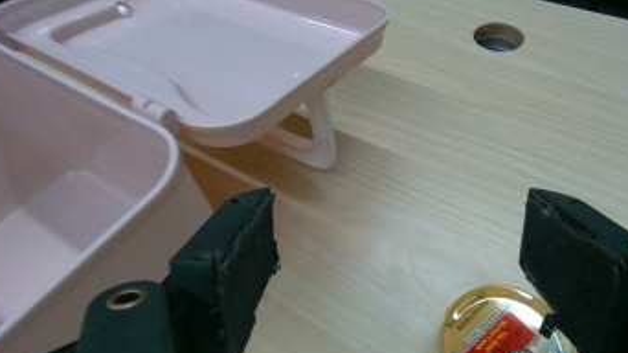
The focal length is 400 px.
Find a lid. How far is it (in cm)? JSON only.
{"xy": [219, 45], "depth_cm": 27.1}
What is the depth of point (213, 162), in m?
0.323
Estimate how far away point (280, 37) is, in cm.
27.9
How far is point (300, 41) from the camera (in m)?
0.275
